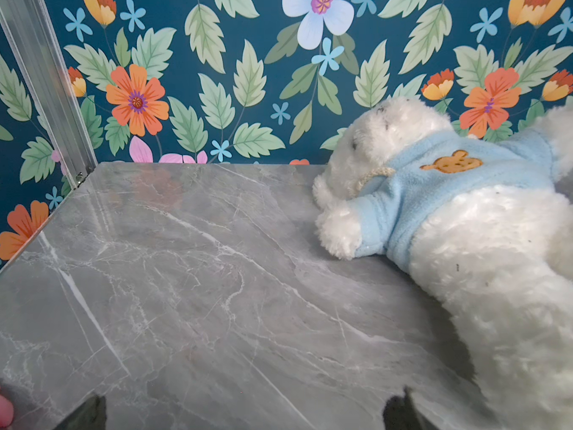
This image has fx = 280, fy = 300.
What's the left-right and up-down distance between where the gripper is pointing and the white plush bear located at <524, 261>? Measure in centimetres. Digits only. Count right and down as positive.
(+17.0, -0.3)
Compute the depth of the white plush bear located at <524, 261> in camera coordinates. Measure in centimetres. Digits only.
17.5
